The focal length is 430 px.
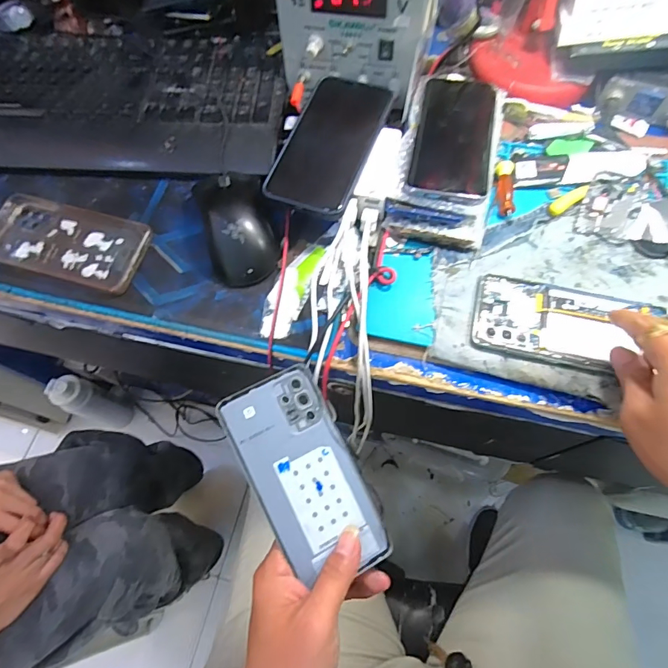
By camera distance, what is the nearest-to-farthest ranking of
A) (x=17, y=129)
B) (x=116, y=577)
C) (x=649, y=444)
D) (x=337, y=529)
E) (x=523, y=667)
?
1. (x=649, y=444)
2. (x=337, y=529)
3. (x=523, y=667)
4. (x=17, y=129)
5. (x=116, y=577)

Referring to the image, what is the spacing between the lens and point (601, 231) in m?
0.40

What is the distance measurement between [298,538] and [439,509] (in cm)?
85.2

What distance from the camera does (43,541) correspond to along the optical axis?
19.68 inches

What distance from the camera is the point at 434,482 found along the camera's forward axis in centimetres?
106.9

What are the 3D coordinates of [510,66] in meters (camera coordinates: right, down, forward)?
(0.196, -0.297, 0.473)

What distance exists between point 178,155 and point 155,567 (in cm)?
52.4

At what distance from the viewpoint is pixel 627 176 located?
405 mm

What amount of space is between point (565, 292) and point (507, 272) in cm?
5.1

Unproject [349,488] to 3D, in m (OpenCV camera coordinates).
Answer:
(0.012, 0.115, 0.318)

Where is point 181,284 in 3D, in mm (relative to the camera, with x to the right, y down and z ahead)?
(-147, -47, 411)

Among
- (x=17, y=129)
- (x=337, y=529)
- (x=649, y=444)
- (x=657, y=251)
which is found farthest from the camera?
(x=17, y=129)

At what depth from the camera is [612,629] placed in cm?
46.4

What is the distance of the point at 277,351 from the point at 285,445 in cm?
9.6

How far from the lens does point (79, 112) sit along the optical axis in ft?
1.54

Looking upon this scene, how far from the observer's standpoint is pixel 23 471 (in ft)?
1.86

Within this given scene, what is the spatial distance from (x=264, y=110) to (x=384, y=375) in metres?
0.31

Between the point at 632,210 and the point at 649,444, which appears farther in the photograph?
the point at 632,210

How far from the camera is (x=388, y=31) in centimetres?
40.6

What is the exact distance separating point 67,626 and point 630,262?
734 millimetres

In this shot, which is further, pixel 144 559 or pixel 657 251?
pixel 144 559

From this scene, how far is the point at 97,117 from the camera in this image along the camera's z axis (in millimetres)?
466

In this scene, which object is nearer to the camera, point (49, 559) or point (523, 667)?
point (523, 667)
